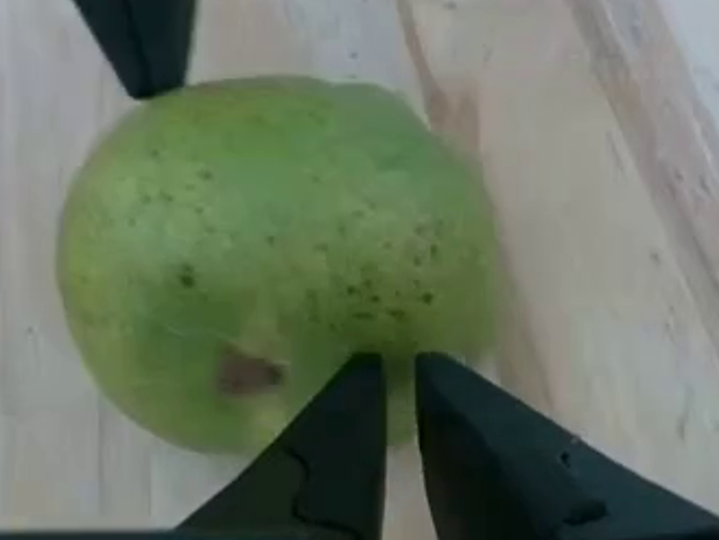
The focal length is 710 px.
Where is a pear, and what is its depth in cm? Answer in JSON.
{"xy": [278, 232], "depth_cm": 10.8}
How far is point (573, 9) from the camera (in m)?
0.205
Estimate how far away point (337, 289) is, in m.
0.108
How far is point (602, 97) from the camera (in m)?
0.190
